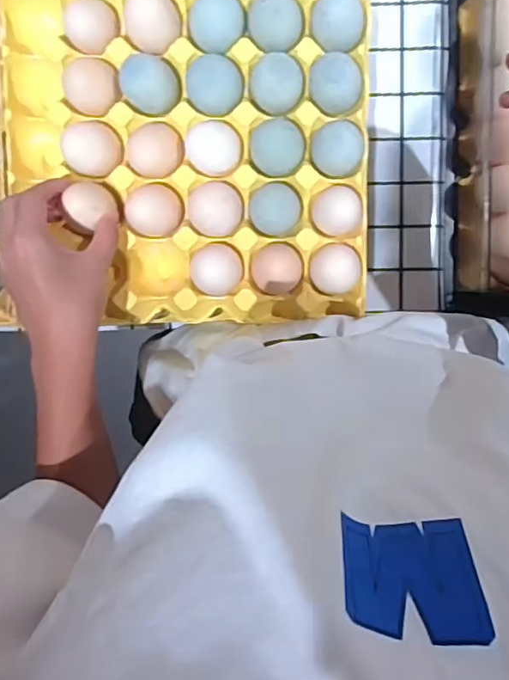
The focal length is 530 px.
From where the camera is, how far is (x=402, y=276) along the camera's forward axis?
50.6 centimetres

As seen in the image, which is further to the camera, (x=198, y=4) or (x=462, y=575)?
(x=198, y=4)

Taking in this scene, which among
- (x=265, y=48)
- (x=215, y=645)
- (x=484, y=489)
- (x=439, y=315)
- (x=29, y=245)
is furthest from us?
(x=439, y=315)

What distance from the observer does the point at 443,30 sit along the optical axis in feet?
1.563

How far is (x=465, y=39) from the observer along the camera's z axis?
19.37 inches

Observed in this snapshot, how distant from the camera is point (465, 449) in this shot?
0.246 meters

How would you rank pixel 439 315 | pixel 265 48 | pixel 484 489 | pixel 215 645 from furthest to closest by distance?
pixel 439 315 > pixel 265 48 > pixel 484 489 > pixel 215 645

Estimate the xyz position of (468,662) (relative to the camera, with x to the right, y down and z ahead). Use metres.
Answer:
(0.068, 0.102, 0.167)

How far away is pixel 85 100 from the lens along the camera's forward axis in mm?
415

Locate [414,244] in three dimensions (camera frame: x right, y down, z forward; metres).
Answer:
(0.157, -0.094, 0.504)

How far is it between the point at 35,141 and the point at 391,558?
0.436m

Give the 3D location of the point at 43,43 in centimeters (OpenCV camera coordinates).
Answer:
(-18.2, -25.8, 45.6)

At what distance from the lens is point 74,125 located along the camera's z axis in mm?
423

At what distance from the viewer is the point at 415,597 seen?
18.9 cm

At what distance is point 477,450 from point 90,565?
192 millimetres

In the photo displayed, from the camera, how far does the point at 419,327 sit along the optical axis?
430 mm

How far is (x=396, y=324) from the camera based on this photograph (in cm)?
42.9

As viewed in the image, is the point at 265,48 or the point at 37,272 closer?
the point at 37,272

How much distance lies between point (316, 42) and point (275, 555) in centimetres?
38.3

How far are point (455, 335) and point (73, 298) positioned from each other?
311mm

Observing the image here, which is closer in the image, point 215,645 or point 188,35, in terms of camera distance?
point 215,645

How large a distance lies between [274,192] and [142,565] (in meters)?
0.302

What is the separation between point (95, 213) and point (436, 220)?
31.7 cm
